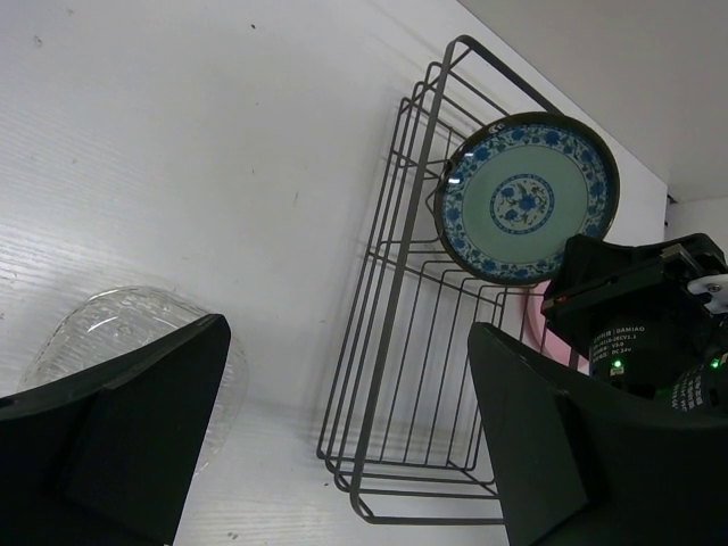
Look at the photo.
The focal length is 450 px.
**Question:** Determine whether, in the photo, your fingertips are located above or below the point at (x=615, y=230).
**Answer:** below

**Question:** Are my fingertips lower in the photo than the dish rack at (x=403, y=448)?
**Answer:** no

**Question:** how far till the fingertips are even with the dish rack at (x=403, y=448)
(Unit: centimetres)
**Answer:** 7.8 cm

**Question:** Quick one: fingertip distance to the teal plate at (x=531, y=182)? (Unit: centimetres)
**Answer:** 29.9 cm

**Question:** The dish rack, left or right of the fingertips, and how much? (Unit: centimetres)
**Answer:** right 4.7 cm

